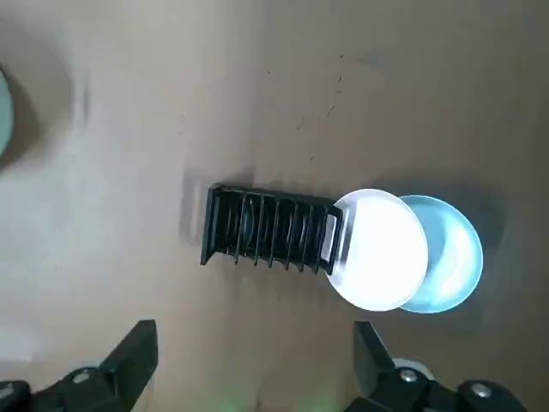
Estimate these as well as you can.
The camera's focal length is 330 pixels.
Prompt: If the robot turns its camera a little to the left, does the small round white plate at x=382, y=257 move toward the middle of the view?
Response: no

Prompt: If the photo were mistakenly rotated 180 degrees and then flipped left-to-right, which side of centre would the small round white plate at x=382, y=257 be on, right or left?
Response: right

